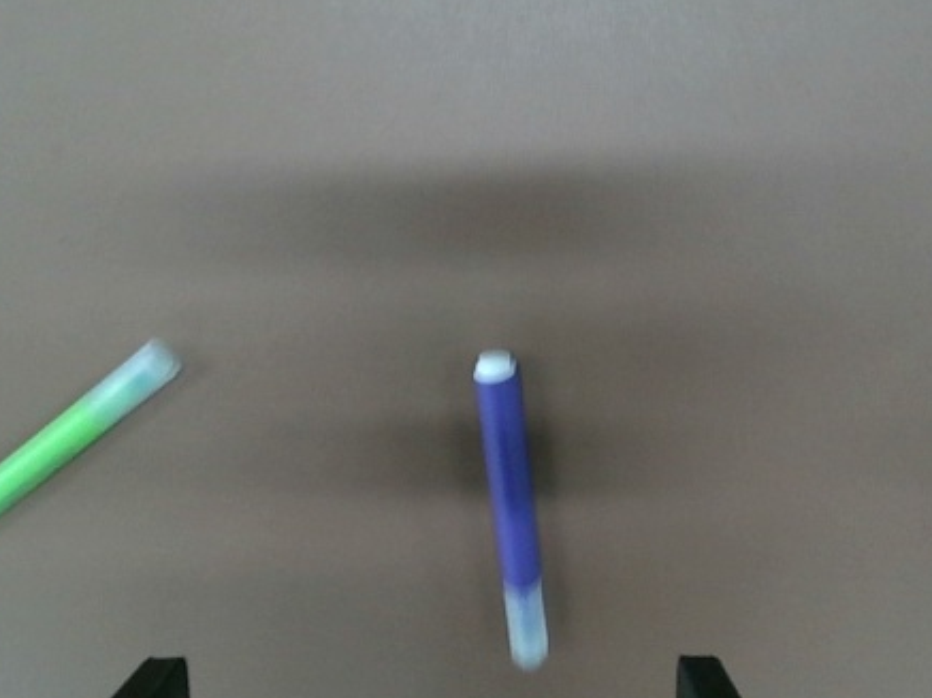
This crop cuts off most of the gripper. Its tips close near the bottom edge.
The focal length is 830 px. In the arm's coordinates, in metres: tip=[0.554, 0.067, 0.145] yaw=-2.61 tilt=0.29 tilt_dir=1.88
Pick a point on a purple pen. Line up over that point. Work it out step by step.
Purple pen: at (495, 366)
Spot straight below the gripper: (482, 389)
Offset right in the image ≈ 0.005 m
Offset up in the image ≈ 0.008 m
Image right, in the arm's axes = (cos(yaw), sin(yaw)) = (cos(-2.61), sin(-2.61)) = (-0.862, -0.507)
Image up, in the arm's axes = (-sin(yaw), cos(yaw)) = (0.507, -0.862)
Move = offset right * image right + offset up * image up = 0.005 * (-0.862, -0.507) + 0.008 * (0.507, -0.862) = (0.000, -0.009) m
New position = tip + move = (0.554, 0.067) + (0.000, -0.009) = (0.554, 0.058) m
Length of the move = sqrt(0.000^2 + (-0.009)^2) = 0.009 m
Lined up already (within 0.02 m)? 0.009 < 0.02, so yes
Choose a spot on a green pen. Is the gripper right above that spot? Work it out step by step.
Green pen: at (150, 370)
Spot straight below the gripper: (482, 389)
Offset right in the image ≈ -0.126 m
Offset up in the image ≈ 0.005 m
Image right, in the arm's axes = (cos(yaw), sin(yaw)) = (cos(-2.61), sin(-2.61)) = (-0.862, -0.507)
Image up, in the arm's axes = (-sin(yaw), cos(yaw)) = (0.507, -0.862)
Move = offset right * image right + offset up * image up = -0.126 * (-0.862, -0.507) + 0.005 * (0.507, -0.862) = (0.111, 0.060) m
New position = tip + move = (0.554, 0.067) + (0.111, 0.060) = (0.665, 0.127) m
Length of the move = sqrt(0.111^2 + 0.060^2) = 0.126 m
Lined up (within 0.02 m)? 0.126 >= 0.02, so no
